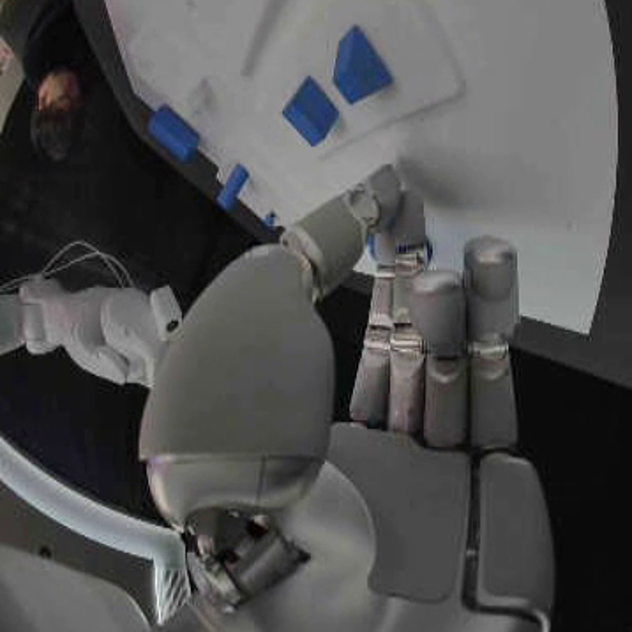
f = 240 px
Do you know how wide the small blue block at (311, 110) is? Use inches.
0.8 in
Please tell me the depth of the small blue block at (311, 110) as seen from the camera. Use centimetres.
9.5 cm
